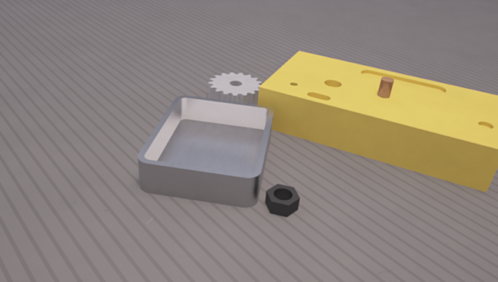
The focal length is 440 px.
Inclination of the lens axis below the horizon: 32°
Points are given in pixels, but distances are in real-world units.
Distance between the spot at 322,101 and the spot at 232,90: 9.0 cm
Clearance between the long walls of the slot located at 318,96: 0.9 cm
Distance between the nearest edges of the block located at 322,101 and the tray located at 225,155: 0.6 cm
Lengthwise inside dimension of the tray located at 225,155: 9.1 cm
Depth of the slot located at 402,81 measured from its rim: 0.3 cm
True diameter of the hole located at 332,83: 1.5 cm
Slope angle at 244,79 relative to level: 0°
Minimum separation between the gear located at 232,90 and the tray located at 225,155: 2.7 cm
